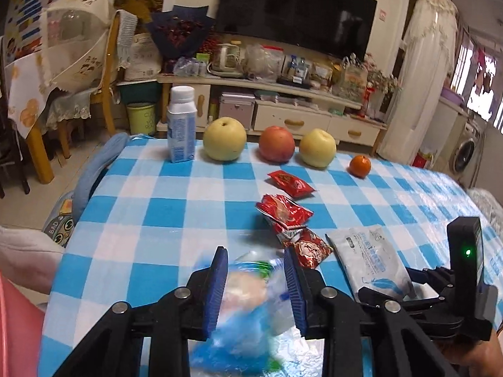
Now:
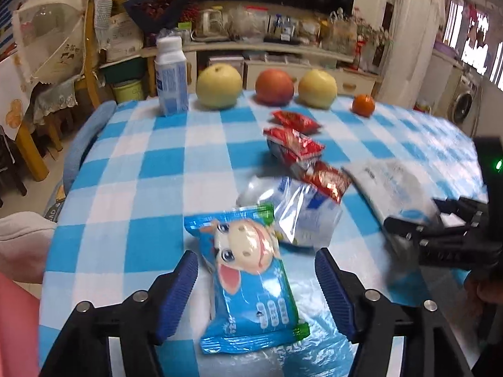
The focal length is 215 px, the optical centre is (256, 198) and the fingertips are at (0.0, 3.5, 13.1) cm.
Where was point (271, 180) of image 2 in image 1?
[257, 249]
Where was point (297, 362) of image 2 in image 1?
out of view
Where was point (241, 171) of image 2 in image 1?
[234, 233]
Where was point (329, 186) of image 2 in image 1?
[306, 257]
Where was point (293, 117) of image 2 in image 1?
[288, 179]
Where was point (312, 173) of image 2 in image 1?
[295, 242]
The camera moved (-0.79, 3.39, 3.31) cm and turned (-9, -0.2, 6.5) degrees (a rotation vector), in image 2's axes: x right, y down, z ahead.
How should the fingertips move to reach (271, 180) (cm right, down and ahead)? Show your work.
Same point in image 1: (257, 249)
Lens distortion: small
Corrected for the turn = (257, 249) rotated by (9, 0.2, -6.5) degrees = (261, 214)
Disparity in y = 214 - 180 = 34 px
Pixels from centre = 214 - 198 = 16 px
Depth = (focal length * move down - pixels from centre * move ahead) / disparity = (215 * 3.39 - 16 * 3.31) / 34 = (728.85 - 52.96) / 34 = 675.89 / 34 = 19.9 cm
Right of the camera = (x - centre x) * depth / focal length = (271 - 256) * 19.9 / 215 = 1.4 cm
Down from the camera = (y - centre y) * depth / focal length = (180 - 198) * 19.9 / 215 = -1.7 cm
Offset = (right, down, depth) - fingertips = (1.4, -1.7, 19.9) - (0.0, 3.5, 13.1) = (1.4, -5.2, 6.8) cm
Would the fingertips close on that exact spot? no
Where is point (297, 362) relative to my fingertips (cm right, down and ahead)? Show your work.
Same point in image 1: out of view, so can't triangulate
Estimated depth: about 11.5 cm
Right of the camera: about 2.9 cm
Down from the camera: about 11.4 cm
Offset = (right, down, depth) - fingertips = (2.9, 11.4, 11.5) - (0.0, 3.5, 13.1) = (2.9, 7.9, -1.6) cm
Would the fingertips close on that exact spot? no
